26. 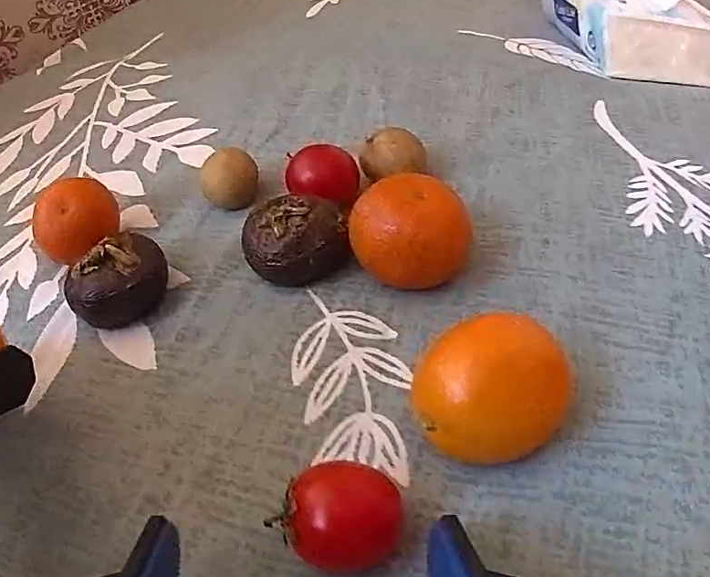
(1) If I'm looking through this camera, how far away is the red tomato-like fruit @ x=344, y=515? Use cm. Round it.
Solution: 11 cm
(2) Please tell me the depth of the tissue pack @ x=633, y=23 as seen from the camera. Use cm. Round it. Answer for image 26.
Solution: 27 cm
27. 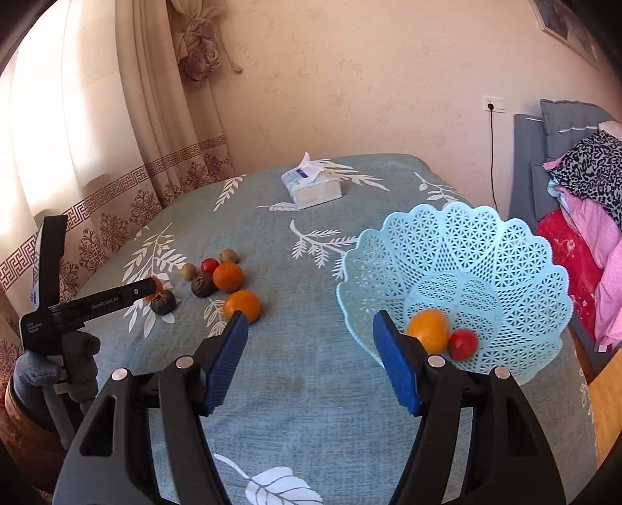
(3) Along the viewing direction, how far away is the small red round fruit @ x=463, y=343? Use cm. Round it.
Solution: 15 cm
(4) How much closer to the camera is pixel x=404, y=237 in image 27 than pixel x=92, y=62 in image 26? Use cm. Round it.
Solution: 16 cm
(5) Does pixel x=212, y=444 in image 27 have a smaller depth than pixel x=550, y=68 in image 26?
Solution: yes
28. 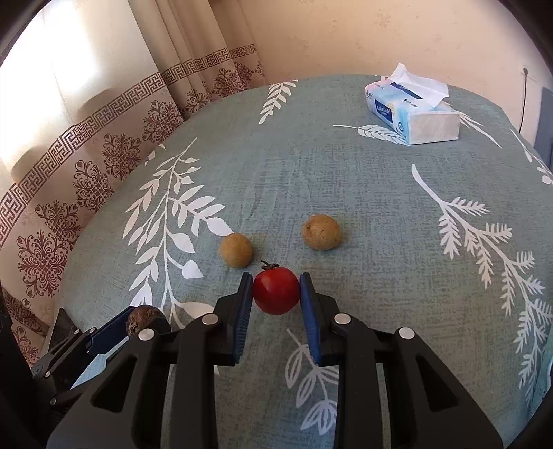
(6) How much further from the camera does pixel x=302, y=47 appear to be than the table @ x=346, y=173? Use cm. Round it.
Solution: 51 cm
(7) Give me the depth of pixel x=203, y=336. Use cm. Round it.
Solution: 7 cm
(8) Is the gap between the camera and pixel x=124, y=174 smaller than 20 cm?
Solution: no
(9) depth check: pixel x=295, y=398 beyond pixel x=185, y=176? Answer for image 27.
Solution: no
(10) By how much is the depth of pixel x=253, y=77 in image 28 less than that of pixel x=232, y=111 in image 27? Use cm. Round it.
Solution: 23 cm
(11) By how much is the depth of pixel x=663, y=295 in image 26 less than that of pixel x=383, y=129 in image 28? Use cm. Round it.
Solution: 6 cm
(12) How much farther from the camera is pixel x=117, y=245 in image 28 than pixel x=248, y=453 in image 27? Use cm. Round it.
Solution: 11 cm
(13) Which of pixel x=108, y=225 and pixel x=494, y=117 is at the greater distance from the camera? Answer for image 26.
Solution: pixel x=494, y=117
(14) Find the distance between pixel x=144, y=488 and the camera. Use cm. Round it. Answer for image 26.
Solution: 14 cm
